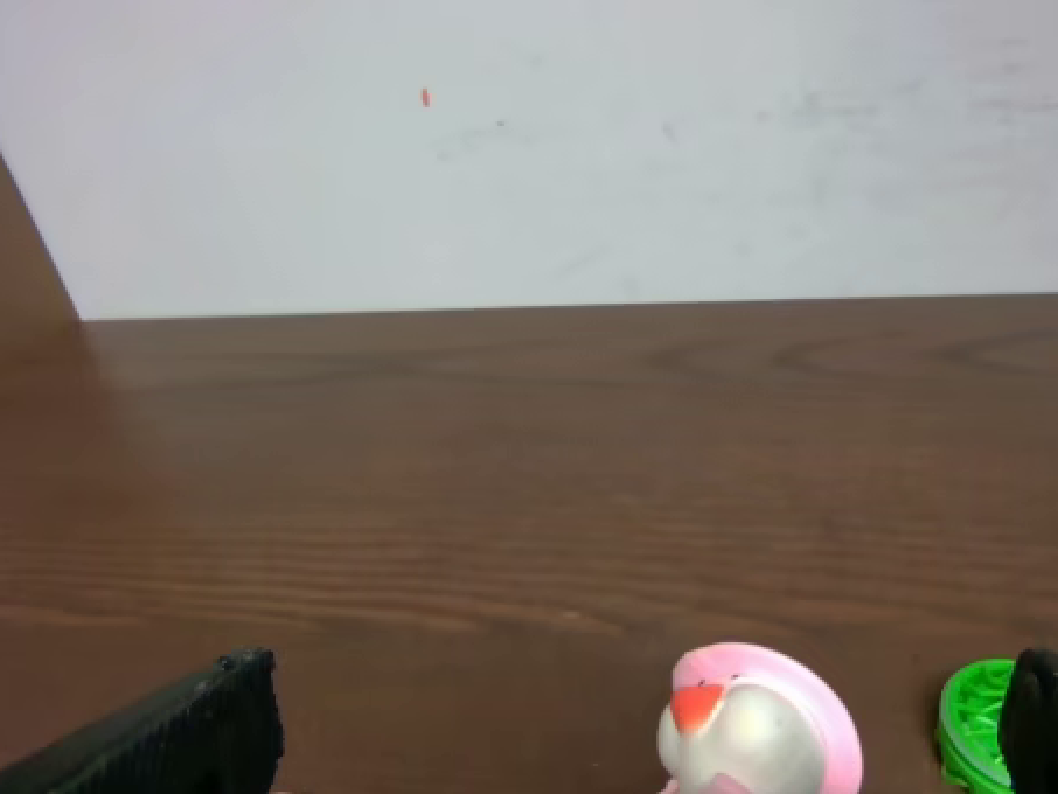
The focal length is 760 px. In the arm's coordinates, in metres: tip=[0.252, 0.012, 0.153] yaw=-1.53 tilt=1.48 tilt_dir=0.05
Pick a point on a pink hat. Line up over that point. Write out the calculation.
Pink hat: at (834, 743)
Going straight down, the gripper lands: below the image
Error right in the image ≈ 0.057 m
Error up in the image ≈ 0.083 m
Image right, in the arm's axes = (cos(yaw), sin(yaw)) = (cos(-1.53), sin(-1.53)) = (0.041, -0.999)
Image up, in the arm's axes = (-sin(yaw), cos(yaw)) = (0.999, 0.041)
Move = error right × image right + error up × image up = 0.057 × (0.041, -0.999) + 0.083 × (0.999, 0.041) = (0.085, -0.054) m
Goal = tip + move = (0.252, 0.012) + (0.085, -0.054) = (0.337, -0.042) m
Distance to move = √(0.085² + (-0.054)²) = 0.101 m
Lined up to begin with (within 0.02 m)? 0.101 ≥ 0.02, so no
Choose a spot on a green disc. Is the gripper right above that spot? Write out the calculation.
Green disc: at (975, 736)
Going straight down, the gripper lands: below the image
Error right in the image ≈ 0.106 m
Error up in the image ≈ 0.094 m
Image right, in the arm's axes = (cos(yaw), sin(yaw)) = (cos(-1.53), sin(-1.53)) = (0.041, -0.999)
Image up, in the arm's axes = (-sin(yaw), cos(yaw)) = (0.999, 0.041)
Move = error right × image right + error up × image up = 0.106 × (0.041, -0.999) + 0.094 × (0.999, 0.041) = (0.098, -0.102) m
Goal = tip + move = (0.252, 0.012) + (0.098, -0.102) = (0.350, -0.090) m
Distance to move = √(0.098² + (-0.102)²) = 0.141 m
Lined up (within 0.02 m)? 0.141 ≥ 0.02, so no
